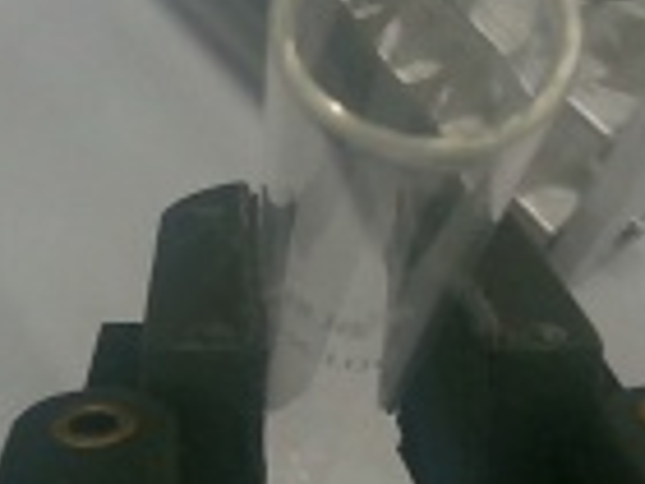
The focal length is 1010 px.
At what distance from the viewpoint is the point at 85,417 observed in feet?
0.244

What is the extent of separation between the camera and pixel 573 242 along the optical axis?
0.565 feet

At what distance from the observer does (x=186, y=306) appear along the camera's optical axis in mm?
84

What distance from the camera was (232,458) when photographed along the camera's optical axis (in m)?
0.079

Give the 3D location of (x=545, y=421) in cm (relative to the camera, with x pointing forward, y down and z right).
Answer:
(8.0, 1.4, 1.8)

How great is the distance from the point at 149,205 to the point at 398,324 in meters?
0.111

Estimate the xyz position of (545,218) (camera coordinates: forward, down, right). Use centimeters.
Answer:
(17.5, -0.4, 3.8)

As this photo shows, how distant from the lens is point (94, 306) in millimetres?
179

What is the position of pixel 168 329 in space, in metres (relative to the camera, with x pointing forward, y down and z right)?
(0.081, 0.007, -0.013)

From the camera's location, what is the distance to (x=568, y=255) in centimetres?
17.5

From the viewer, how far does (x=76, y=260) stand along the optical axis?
18.3 cm

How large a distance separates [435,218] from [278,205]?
0.013 meters

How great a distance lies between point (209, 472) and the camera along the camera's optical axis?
0.079 m

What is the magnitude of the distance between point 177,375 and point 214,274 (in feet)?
0.044

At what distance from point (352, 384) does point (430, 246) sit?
0.95 inches

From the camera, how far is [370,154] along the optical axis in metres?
0.068
